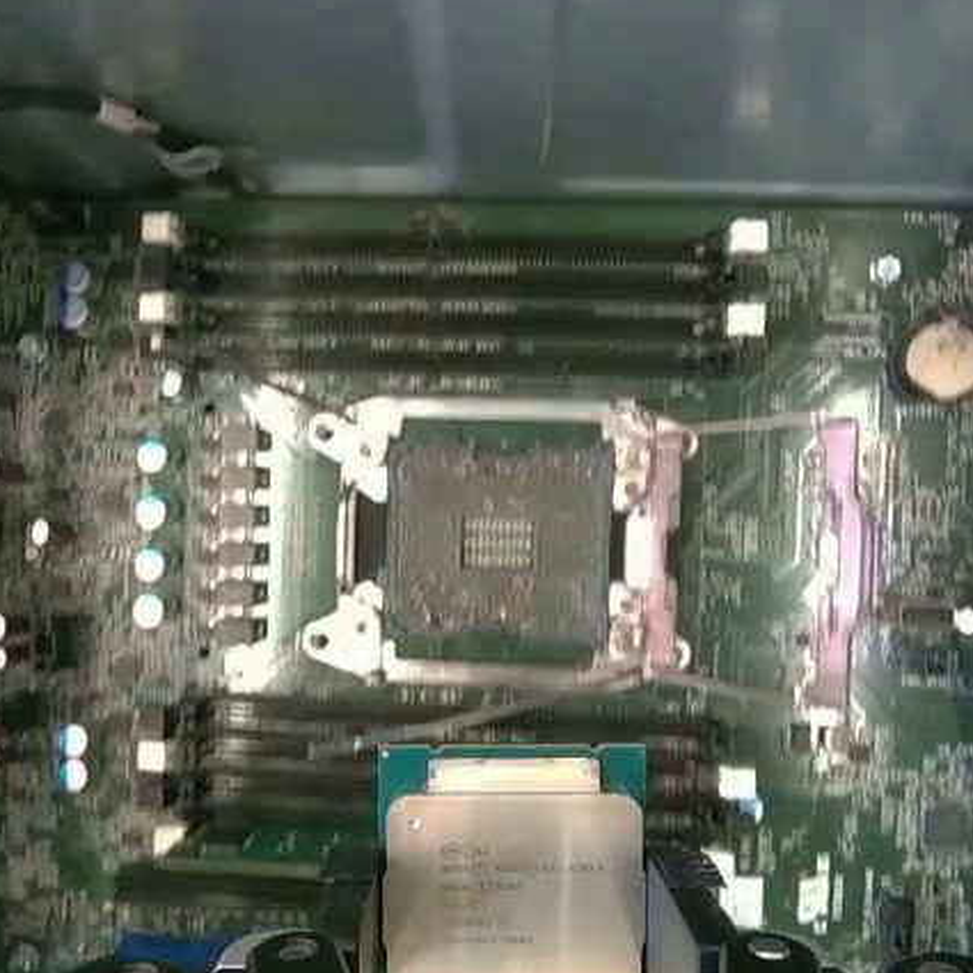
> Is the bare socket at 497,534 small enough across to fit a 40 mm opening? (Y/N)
N
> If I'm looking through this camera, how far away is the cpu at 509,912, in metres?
The camera is 0.144 m from the cpu at 509,912.
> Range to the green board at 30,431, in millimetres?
The depth is 250 mm.
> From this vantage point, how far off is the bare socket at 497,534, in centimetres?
24.1 cm.
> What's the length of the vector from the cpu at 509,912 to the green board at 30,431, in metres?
They're about 0.188 m apart.
